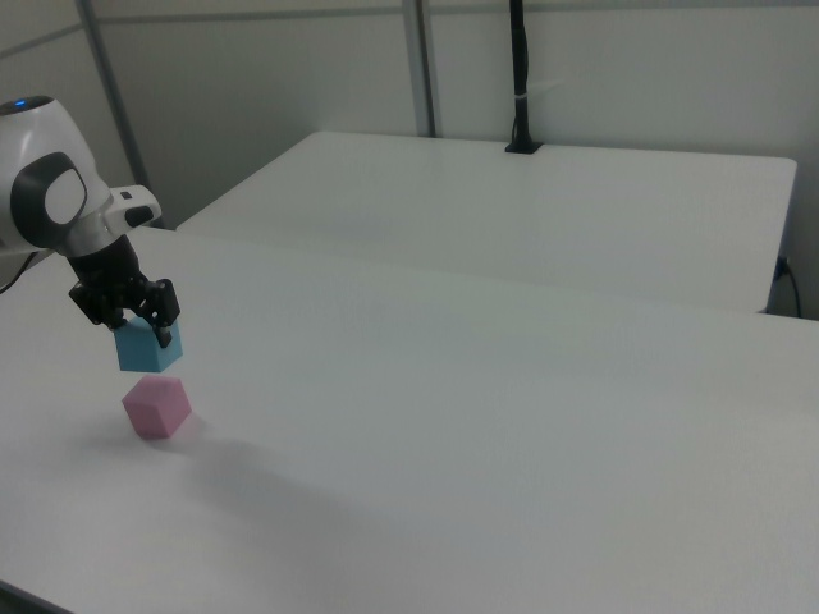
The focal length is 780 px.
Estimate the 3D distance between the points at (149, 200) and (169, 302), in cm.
13.8
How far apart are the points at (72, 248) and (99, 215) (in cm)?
5.2
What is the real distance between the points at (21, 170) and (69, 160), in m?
0.064
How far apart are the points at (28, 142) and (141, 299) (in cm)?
25.5
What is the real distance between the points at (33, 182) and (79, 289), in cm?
25.6
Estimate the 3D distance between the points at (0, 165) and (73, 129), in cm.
10.0
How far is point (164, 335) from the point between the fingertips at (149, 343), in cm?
4.2
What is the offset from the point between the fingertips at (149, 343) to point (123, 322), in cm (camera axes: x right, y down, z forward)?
-3.1, -2.8, -1.0
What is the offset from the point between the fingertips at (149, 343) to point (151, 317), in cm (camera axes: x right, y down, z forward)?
2.1, -3.6, -5.4
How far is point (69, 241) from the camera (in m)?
0.908
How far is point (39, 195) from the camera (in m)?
0.790
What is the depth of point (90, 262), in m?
0.936
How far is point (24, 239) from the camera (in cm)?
79.8
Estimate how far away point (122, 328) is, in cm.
105.5
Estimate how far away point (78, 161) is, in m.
0.871
